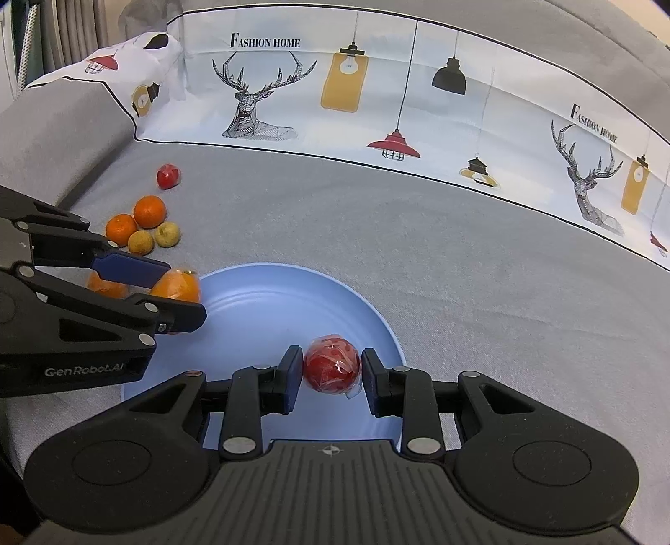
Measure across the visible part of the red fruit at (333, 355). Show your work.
Actual span ≈ 2.8 cm
Edge pixels: (326, 393), (337, 335)
Apparent span = √((337 − 326)² + (393 − 335)²) = 59 px
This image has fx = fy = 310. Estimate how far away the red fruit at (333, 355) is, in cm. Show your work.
Distance = focal length × actual span / apparent span = 310 × 2.8 / 59 = 14.7 cm
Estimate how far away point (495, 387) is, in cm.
8.0
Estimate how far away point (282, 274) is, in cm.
26.0
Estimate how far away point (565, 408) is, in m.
0.208
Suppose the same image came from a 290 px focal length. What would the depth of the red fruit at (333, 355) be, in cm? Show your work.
Distance = focal length × actual span / apparent span = 290 × 2.8 / 59 = 13.8 cm
